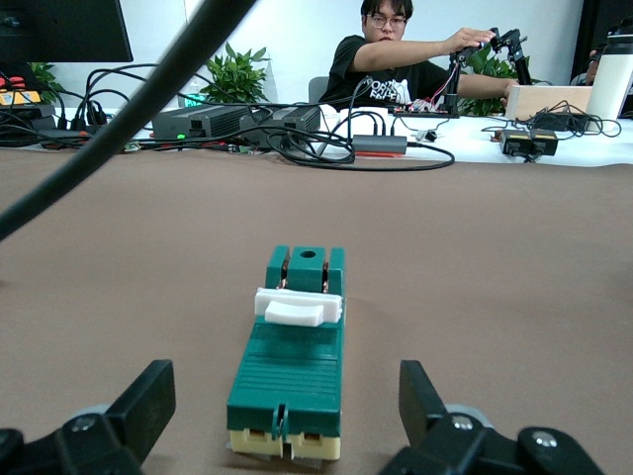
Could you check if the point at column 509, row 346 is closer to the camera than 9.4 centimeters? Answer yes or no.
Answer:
No.
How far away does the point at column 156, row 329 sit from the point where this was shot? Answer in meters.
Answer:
0.229 meters.
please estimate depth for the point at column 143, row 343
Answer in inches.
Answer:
8.6 inches.
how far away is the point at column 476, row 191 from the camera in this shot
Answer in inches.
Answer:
18.6 inches.
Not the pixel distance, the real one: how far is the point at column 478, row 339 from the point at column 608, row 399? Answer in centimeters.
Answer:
6.3 centimeters.
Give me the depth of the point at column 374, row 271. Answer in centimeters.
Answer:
29.4 centimeters.
